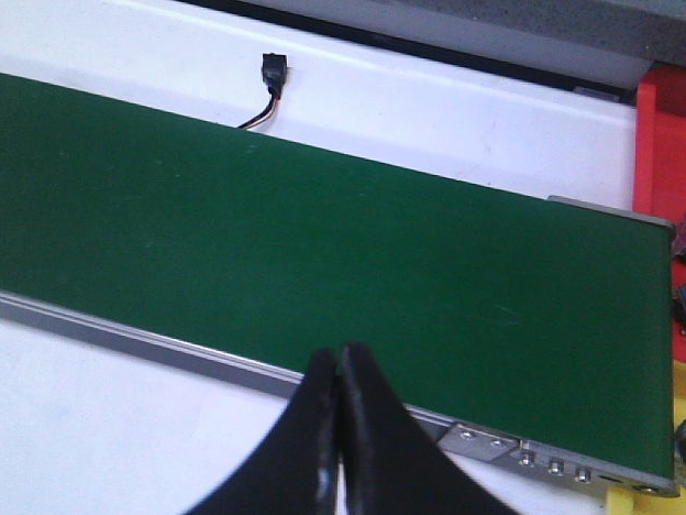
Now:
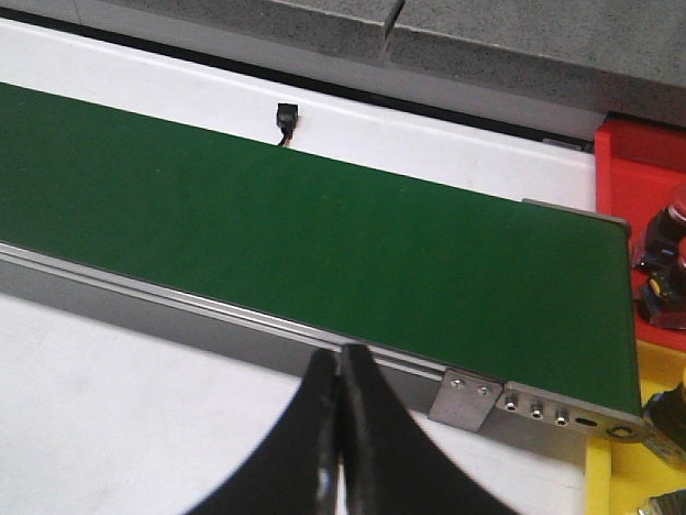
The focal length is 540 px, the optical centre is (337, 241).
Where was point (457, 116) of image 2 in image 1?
[475, 60]
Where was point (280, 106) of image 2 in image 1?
[266, 57]
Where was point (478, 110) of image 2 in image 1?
[500, 54]
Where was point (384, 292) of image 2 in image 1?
[385, 326]
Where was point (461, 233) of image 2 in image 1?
[475, 245]
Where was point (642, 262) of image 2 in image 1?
[684, 253]
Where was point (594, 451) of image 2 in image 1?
[614, 497]
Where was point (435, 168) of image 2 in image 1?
[448, 132]
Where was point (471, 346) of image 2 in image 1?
[483, 394]
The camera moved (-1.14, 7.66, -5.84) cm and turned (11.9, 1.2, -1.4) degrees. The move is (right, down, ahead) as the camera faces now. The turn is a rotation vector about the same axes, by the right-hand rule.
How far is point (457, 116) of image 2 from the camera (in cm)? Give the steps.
Same point in image 1: (475, 60)
Lens distortion: small
With the camera's turn undone = (475, 60) rotated by (-11.9, -1.2, 1.4) degrees = (460, 182)
Parallax in y = 182 − 116 = 66 px
Pixels from centre = 182 − 241 = -59 px
Depth = (focal length × move down − pixels from centre × move ahead) ÷ parallax = (540 × 7.66 − (-59) × (-5.84)) ÷ 66 = (4136.4 − 344.56) ÷ 66 = 3791.84 ÷ 66 = 57.5 cm
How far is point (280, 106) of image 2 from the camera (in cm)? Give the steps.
Same point in image 1: (266, 57)
Lens distortion: small
With the camera's turn undone = (266, 57) rotated by (-11.9, -1.2, 1.4) degrees = (261, 173)
Parallax in y = 173 − 106 = 67 px
Pixels from centre = 173 − 241 = -68 px
Depth = (focal length × move down − pixels from centre × move ahead) ÷ parallax = (540 × 7.66 − (-68) × (-5.84)) ÷ 67 = (4136.4 − 397.12) ÷ 67 = 3739.28 ÷ 67 = 55.8 cm
